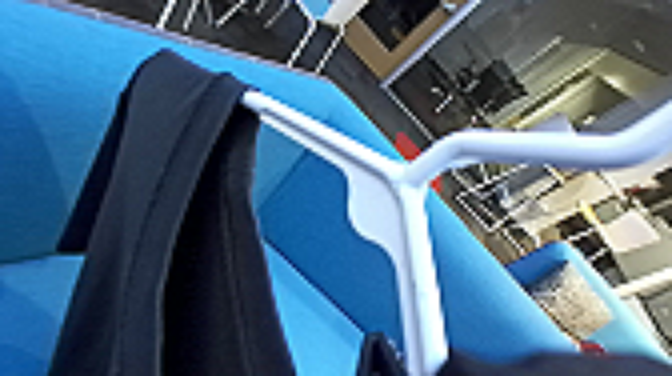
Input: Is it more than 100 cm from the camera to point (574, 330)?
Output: Yes
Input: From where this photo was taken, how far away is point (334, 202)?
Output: 76.2 cm
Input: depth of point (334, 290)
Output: 82.7 cm
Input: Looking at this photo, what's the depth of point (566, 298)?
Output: 152.2 cm
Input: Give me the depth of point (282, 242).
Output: 82.6 cm
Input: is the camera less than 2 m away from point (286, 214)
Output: Yes
